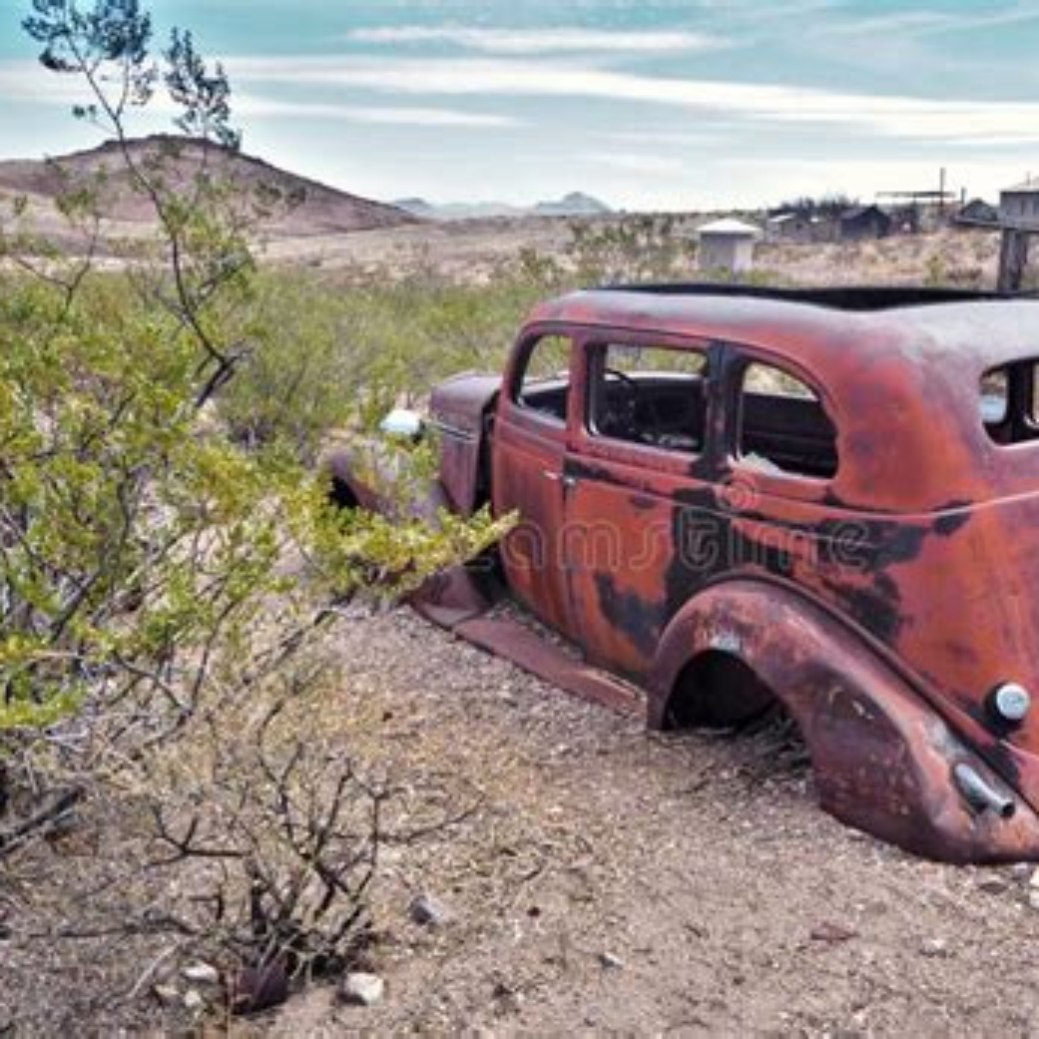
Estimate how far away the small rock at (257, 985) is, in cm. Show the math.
Endpoints: (232, 985), (291, 985)
Real size ≈ 15.4 cm
Size in pixels = 291 − 232 = 59 px
Focal length ≈ 1260 px
Distance from the camera = focal length × real size ÷ size in pixels = 1260 × 15.4 ÷ 59 = 328.9 cm
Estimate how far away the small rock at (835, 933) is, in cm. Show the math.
Endpoints: (811, 929), (853, 937)
Real size ≈ 11.9 cm
Size in pixels = √((853 − 811)² + (937 − 929)²) = 43 px
Distance from the camera = focal length × real size ÷ size in pixels = 1260 × 11.9 ÷ 43 = 348.7 cm
